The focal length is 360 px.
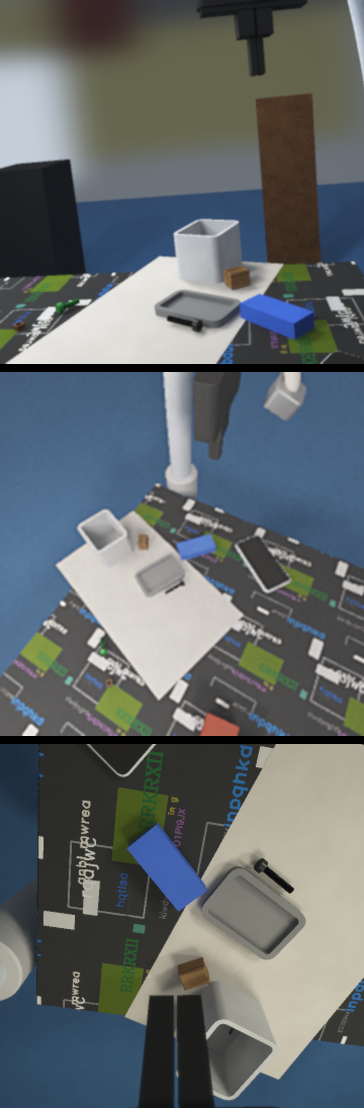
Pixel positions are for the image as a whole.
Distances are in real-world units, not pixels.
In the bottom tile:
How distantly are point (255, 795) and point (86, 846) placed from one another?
0.182 meters

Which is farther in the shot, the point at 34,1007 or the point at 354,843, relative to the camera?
the point at 34,1007

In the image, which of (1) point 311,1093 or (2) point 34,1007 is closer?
(2) point 34,1007

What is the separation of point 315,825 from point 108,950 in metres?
0.269

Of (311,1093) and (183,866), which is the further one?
(311,1093)

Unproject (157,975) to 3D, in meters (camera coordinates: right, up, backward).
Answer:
(-0.031, -0.060, -0.449)

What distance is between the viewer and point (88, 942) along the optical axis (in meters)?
0.430

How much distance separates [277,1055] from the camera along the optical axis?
50.3 centimetres

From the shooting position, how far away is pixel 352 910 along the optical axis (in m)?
0.420

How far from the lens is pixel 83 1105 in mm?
1497

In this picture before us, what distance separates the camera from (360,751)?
1.163 feet

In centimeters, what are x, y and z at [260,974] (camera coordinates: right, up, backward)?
(9.6, -5.9, -45.1)

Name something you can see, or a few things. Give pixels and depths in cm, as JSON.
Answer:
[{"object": "block", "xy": [167, 866], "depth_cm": 37.5}, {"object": "tray", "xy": [252, 913], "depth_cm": 41.6}, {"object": "bolt", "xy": [272, 875], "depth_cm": 39.0}, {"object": "bin", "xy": [234, 1047], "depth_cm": 47.7}]

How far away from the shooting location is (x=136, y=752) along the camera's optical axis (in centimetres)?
34.3

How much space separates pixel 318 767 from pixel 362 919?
17.7 centimetres

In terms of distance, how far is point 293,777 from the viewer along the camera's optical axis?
362mm

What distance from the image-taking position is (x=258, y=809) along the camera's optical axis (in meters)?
0.374

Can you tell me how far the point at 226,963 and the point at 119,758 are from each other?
25.4 centimetres
